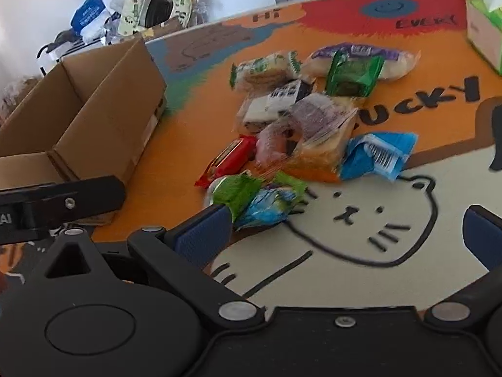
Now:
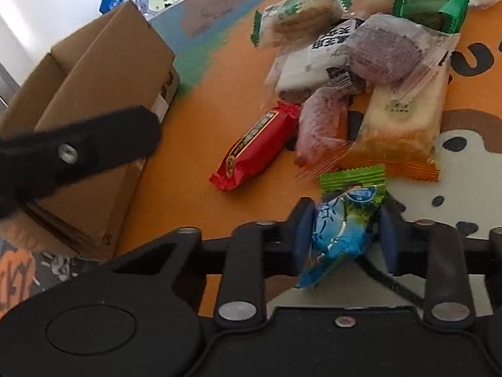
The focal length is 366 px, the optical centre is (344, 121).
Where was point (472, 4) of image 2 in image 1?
[381, 77]
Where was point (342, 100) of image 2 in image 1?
[284, 133]
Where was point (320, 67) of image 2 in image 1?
[274, 110]
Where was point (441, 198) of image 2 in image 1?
[339, 193]
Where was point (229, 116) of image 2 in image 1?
[206, 135]
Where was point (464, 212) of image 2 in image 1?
[352, 201]
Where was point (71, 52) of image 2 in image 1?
[81, 66]
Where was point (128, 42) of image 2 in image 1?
[138, 70]
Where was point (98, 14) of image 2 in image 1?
[68, 27]
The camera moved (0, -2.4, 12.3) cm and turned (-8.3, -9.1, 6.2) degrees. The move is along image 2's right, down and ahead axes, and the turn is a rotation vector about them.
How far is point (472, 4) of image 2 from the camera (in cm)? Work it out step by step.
Same point in image 1: (381, 77)
Lens distortion: too large to triangulate
Estimated depth ≈ 24.0 cm
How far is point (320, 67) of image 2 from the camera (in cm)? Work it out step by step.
Same point in image 1: (274, 110)
Lens distortion: small
Without the rotation = (274, 110) rotated by (8.3, 9.1, -6.2) degrees = (329, 62)
Parallax in x = 329 − 320 = 9 px, too small to triangulate
Estimated depth ≈ 22.3 cm
